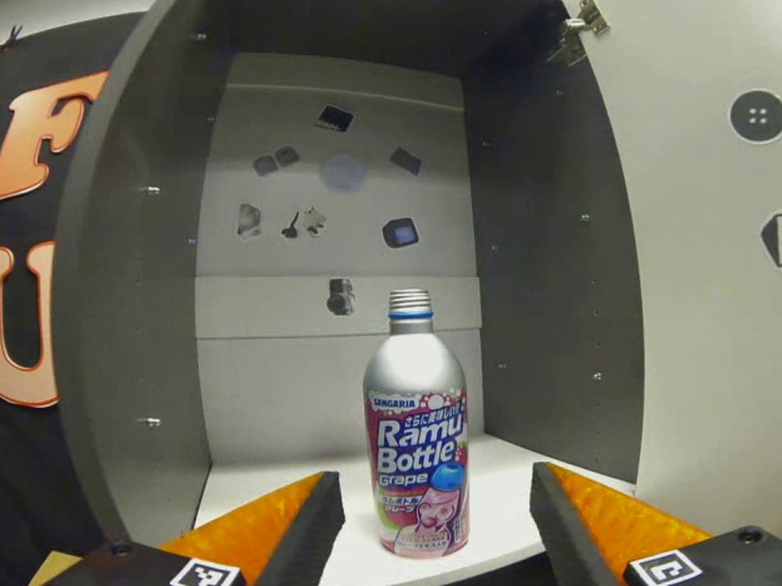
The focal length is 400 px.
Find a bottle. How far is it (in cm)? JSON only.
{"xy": [416, 426], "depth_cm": 21.2}
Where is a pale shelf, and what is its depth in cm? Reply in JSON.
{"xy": [506, 538], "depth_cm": 22.6}
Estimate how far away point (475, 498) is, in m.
0.302
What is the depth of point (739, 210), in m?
0.191
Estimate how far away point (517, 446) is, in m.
0.430
